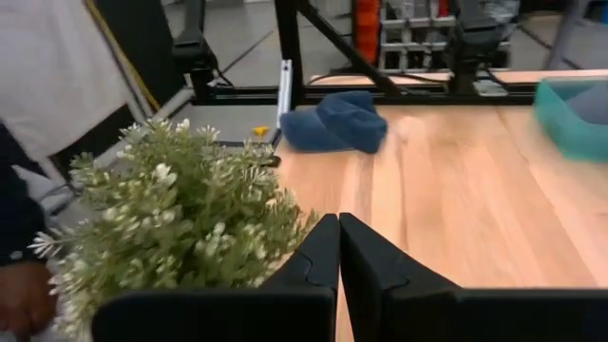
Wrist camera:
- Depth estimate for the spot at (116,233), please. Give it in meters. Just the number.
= 0.188
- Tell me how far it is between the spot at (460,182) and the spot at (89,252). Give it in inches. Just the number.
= 18.0
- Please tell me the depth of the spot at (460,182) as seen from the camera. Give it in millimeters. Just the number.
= 459
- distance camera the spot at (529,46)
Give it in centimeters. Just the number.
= 296.4
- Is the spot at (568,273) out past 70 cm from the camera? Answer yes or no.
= No
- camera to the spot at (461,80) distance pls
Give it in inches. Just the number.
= 24.8
